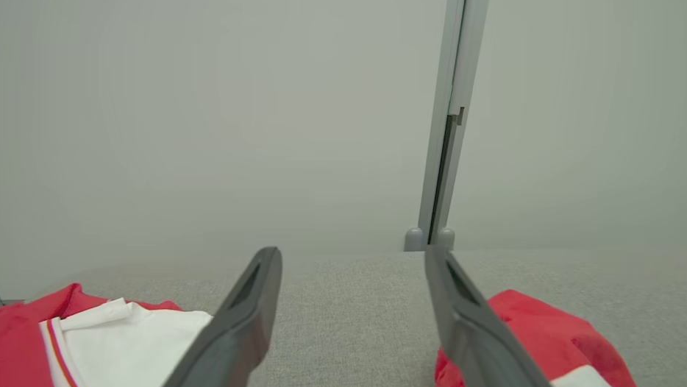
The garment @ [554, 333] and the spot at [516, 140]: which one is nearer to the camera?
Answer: the garment @ [554, 333]
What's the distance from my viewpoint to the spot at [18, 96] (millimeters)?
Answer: approximately 661 mm
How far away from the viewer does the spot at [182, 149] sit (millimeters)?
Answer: approximately 715 mm
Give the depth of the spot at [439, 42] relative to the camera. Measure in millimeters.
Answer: approximately 664 mm
